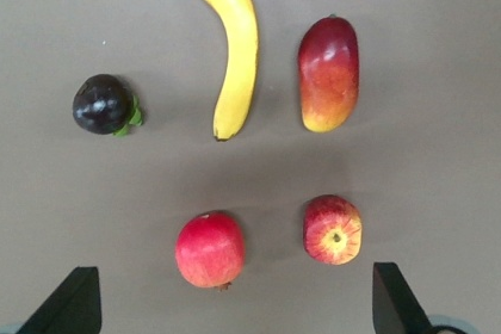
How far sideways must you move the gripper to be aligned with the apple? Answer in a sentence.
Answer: Laterally, the apple lies away from the gripper tips by 3.1 inches right.
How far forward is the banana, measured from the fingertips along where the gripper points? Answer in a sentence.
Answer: Along the tool axis, the banana sits beyond the tool tip by 12.5 inches.
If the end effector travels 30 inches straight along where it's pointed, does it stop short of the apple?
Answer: No
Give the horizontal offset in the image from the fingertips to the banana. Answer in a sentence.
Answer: The horizontal offset in the image from the tool tip to the banana is 0.8 inches left.
